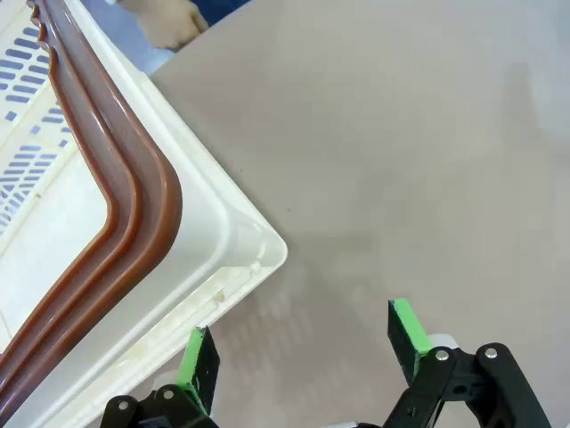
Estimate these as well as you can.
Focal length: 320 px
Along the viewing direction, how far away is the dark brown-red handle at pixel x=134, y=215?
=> 6.6 cm
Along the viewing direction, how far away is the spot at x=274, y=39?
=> 29.9 cm
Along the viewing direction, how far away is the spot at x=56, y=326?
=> 6.6 cm
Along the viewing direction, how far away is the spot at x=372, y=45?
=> 28.3 cm
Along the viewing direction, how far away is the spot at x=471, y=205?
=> 25.1 cm
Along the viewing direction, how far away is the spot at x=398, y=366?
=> 24.1 cm
